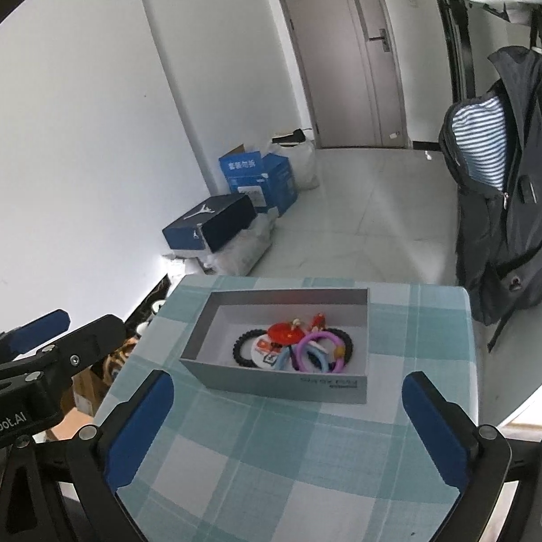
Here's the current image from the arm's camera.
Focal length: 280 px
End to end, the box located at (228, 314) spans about nineteen centimetres.
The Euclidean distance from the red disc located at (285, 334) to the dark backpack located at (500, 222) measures thirty-five centimetres.
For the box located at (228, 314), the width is eleven centimetres.
